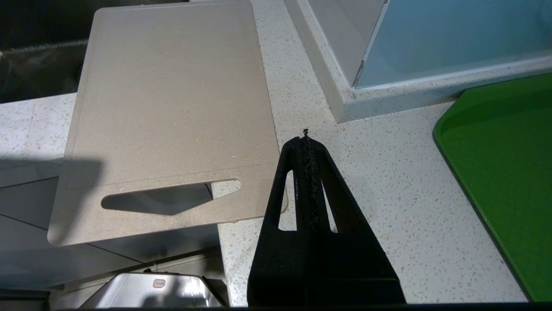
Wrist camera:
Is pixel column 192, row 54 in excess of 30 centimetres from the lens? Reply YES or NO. YES
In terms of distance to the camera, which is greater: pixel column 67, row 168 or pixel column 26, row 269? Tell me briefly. pixel column 26, row 269
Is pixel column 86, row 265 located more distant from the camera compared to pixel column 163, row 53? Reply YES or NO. YES
